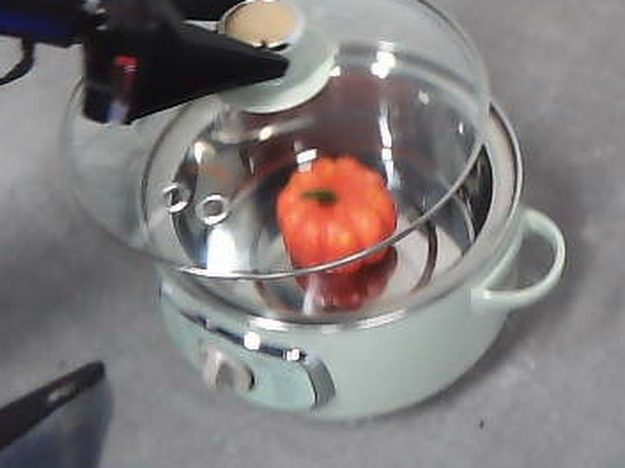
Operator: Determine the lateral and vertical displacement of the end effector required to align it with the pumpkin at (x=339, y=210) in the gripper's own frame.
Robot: 34 mm left, 102 mm down.
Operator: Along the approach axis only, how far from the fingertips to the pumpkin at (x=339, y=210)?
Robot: About 368 mm.
